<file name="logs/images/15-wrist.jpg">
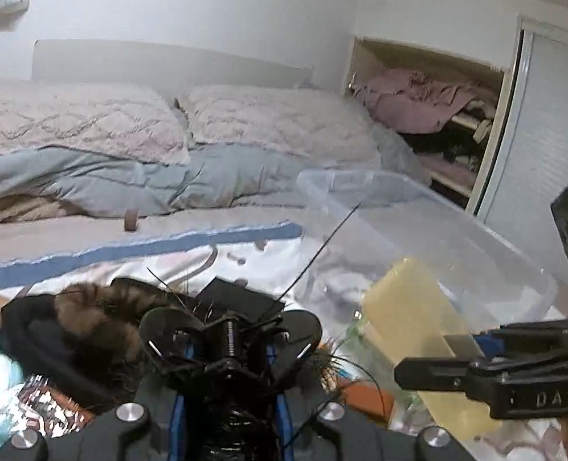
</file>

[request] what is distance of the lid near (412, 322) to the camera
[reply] About 183 millimeters.
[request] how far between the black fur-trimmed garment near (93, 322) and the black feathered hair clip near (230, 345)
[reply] Around 220 millimeters.
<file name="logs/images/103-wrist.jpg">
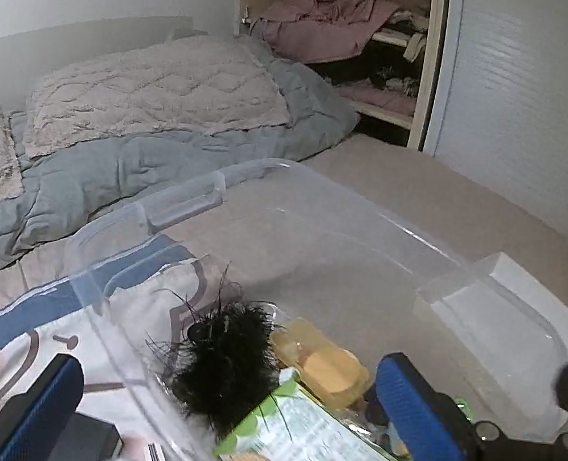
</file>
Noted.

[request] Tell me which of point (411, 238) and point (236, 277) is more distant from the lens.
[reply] Point (236, 277).
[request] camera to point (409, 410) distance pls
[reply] It's about 88 millimeters away.
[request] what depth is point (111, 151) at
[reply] Its depth is about 650 millimeters.
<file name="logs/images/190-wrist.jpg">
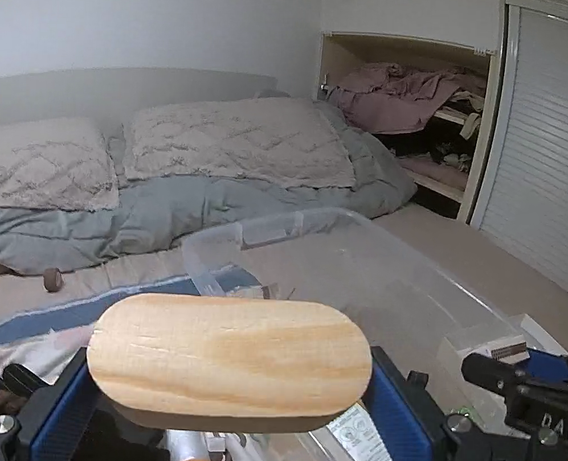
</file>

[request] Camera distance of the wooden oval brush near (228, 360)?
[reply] About 89 millimeters.
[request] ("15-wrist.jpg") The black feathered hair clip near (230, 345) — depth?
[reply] It's roughly 101 millimeters from the lens.
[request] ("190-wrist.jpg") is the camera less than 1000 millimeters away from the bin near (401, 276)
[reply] yes
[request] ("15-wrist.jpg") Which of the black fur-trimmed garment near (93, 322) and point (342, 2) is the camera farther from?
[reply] Point (342, 2) is more distant.
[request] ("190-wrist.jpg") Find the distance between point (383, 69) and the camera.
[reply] 1324 millimeters from the camera.
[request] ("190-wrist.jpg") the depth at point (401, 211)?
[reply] Maybe 1144 millimeters.
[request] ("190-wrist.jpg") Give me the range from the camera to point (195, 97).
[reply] Looks like 1178 millimeters.
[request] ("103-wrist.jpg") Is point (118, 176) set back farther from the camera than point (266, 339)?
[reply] yes
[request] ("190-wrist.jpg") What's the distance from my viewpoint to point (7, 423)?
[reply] About 54 millimeters from the camera.
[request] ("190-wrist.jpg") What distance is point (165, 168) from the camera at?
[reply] It's about 807 millimeters away.
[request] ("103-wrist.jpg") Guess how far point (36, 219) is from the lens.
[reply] About 532 millimeters from the camera.
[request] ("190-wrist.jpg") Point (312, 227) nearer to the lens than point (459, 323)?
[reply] no
